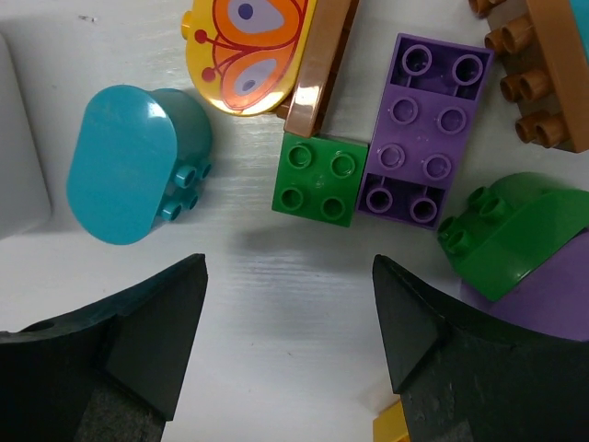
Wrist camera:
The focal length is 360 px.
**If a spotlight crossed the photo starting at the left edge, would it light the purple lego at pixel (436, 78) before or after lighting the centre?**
after

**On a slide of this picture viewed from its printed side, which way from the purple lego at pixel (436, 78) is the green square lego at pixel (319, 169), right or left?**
left

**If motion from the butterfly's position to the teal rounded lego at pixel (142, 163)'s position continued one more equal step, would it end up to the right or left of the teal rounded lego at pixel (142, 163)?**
left

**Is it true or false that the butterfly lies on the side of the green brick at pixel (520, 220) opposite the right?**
true

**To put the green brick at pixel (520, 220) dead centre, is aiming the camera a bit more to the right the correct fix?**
yes

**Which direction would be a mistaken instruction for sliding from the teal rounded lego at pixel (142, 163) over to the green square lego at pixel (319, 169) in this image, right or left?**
left

